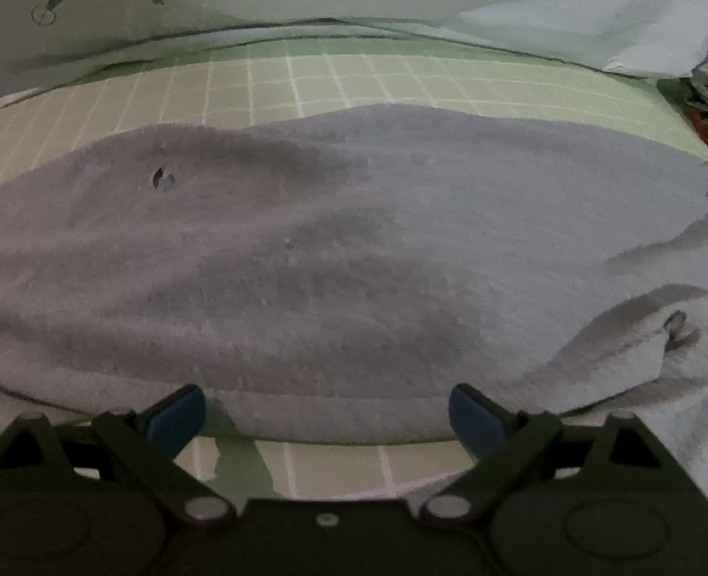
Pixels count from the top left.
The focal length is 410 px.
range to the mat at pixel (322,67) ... 13.4 in
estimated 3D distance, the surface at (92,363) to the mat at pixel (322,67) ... 12.3 in
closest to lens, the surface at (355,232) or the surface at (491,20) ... the surface at (355,232)
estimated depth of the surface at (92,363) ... 6.0 in
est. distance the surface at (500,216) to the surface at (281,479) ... 7.3 in
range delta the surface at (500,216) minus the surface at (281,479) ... 3.5 in
